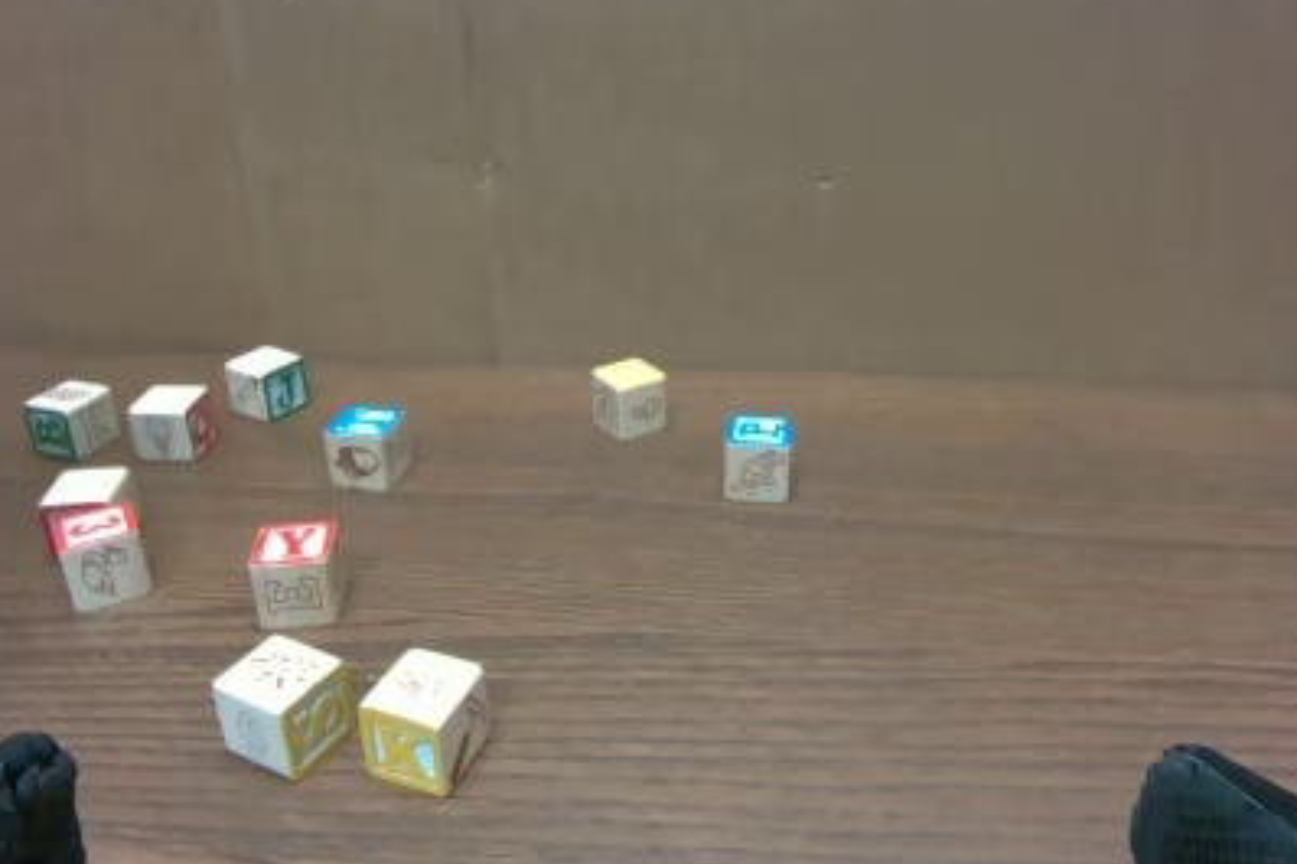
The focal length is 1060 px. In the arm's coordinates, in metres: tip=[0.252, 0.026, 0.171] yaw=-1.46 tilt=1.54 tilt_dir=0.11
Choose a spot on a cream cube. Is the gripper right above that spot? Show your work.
Cream cube: at (285, 689)
Going straight down, the gripper lands: below the picture
Gap right in the picture ≈ -0.116 m
Gap up in the picture ≈ 0.189 m
Picture right, in the arm's axes = (cos(yaw), sin(yaw)) = (cos(-1.46), sin(-1.46)) = (0.111, -0.994)
Picture up, in the arm's axes = (-sin(yaw), cos(yaw)) = (0.994, 0.111)
Move = gap right · picture right + gap up · picture up = -0.116 · (0.111, -0.994) + 0.189 · (0.994, 0.111) = (0.175, 0.136) m
Goal = tip + move = (0.252, 0.026) + (0.175, 0.136) = (0.427, 0.162) m
Length of the move = √(0.175² + 0.136²) = 0.222 m
Lined up (within 0.02 m)? 0.222 ≥ 0.02, so no
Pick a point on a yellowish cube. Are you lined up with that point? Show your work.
Yellowish cube: at (428, 702)
Going straight down, the gripper lands: below the picture
Gap right in the picture ≈ -0.068 m
Gap up in the picture ≈ 0.183 m
Picture right, in the arm's axes = (cos(yaw), sin(yaw)) = (cos(-1.46), sin(-1.46)) = (0.111, -0.994)
Picture up, in the arm's axes = (-sin(yaw), cos(yaw)) = (0.994, 0.111)
Move = gap right · picture right + gap up · picture up = -0.068 · (0.111, -0.994) + 0.183 · (0.994, 0.111) = (0.174, 0.088) m
Goal = tip + move = (0.252, 0.026) + (0.174, 0.088) = (0.426, 0.114) m
Length of the move = √(0.174² + 0.088²) = 0.195 m
Lined up (within 0.02 m)? 0.195 ≥ 0.02, so no
